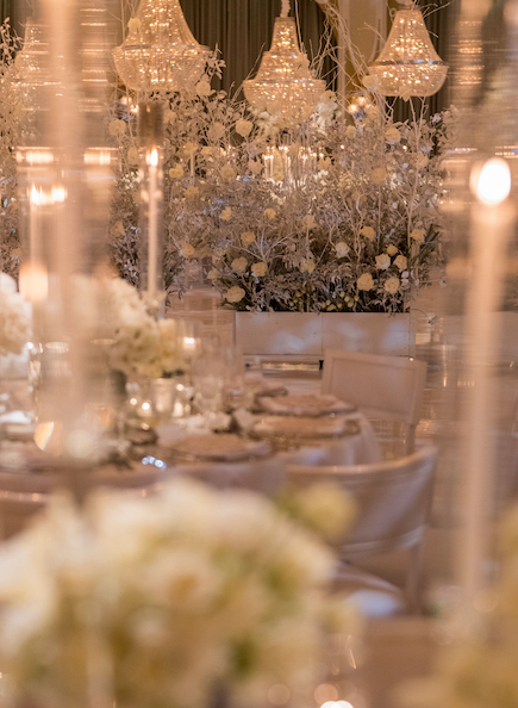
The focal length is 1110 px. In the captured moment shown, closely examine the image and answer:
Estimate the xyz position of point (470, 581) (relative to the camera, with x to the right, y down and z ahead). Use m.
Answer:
(0.17, 0.18, 0.87)

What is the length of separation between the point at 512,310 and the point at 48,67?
6428 millimetres

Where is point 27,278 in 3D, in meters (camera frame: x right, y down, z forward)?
(-0.65, -0.21, 3.10)

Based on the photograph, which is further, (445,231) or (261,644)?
(445,231)

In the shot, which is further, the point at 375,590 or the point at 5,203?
the point at 5,203

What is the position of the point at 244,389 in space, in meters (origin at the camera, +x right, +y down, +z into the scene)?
(-0.04, 0.10, 3.11)

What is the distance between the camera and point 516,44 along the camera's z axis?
22.0ft

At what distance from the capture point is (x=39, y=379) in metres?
2.79

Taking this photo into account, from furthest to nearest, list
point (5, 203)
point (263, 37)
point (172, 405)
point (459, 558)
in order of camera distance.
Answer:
point (263, 37), point (5, 203), point (172, 405), point (459, 558)

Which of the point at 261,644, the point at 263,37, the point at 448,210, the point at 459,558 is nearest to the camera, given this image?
the point at 261,644

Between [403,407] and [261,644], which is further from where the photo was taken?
[403,407]

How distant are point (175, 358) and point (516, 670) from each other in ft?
6.76

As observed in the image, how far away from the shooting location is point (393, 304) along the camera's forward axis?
6.97m

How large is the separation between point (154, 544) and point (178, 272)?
6825 millimetres

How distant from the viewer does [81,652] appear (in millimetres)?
704

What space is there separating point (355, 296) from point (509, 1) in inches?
322

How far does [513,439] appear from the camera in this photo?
8.06 feet

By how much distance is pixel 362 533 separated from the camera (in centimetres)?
236

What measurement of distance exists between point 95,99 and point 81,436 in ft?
1.24

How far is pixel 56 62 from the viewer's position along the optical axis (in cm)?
71

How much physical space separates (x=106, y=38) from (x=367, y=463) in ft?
6.54

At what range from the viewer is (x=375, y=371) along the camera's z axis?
3.93 metres

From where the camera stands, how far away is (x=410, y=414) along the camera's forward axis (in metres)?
3.80
